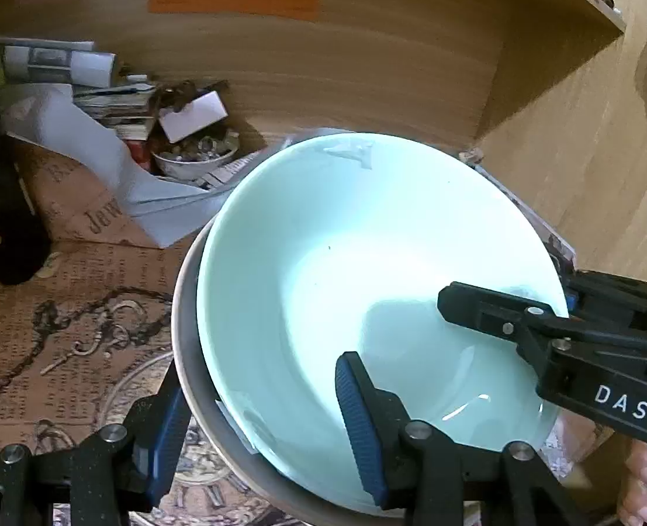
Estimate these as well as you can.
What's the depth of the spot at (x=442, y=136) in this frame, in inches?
It's 22 in away.
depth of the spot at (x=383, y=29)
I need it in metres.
Maybe 0.41 m.
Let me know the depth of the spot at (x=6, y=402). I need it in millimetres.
Depth: 157 mm.
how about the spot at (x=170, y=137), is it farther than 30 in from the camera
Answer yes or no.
no
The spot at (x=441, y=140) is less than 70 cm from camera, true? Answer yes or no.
yes
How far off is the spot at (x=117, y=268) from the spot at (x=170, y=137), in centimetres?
Estimated: 17 cm.
